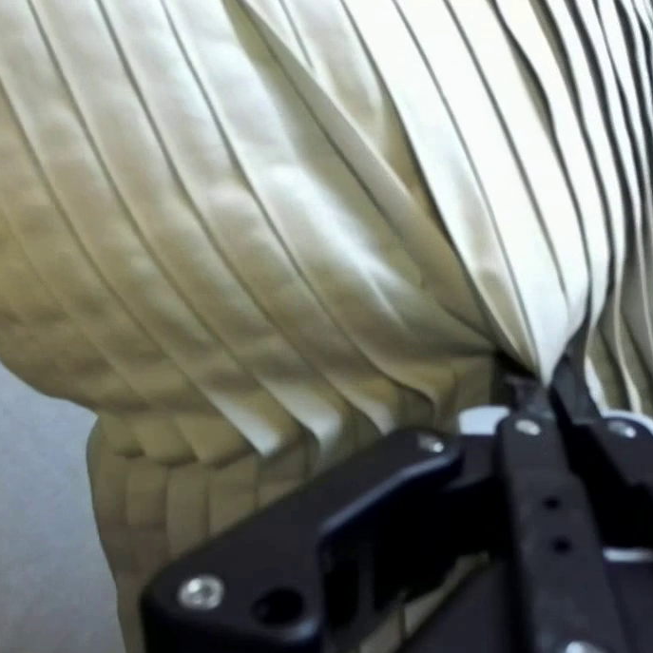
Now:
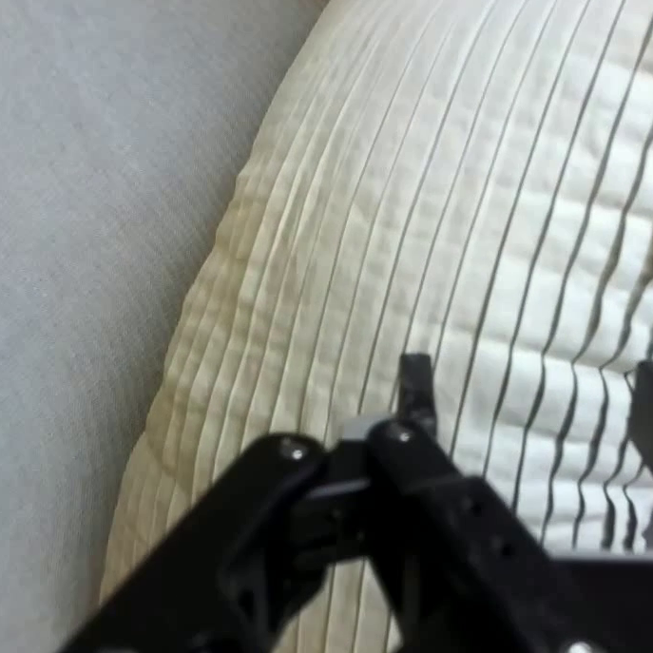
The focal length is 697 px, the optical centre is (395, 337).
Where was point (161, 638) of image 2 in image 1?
on the gripper
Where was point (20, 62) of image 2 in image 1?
hidden
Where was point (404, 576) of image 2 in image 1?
on the gripper
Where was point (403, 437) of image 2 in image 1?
on the gripper
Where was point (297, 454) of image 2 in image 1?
on the gripper
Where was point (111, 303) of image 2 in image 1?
hidden
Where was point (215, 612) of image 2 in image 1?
on the gripper
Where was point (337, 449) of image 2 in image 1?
on the gripper
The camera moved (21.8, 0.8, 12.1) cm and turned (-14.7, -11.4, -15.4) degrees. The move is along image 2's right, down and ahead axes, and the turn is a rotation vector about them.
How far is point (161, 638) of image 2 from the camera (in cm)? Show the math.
Match in image 1: it moves with the camera, so can't triangulate
Estimated depth ~ 7.9 cm
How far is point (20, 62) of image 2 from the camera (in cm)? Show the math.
Match in image 1: hidden, so can't triangulate
Estimated depth ~ 42.2 cm
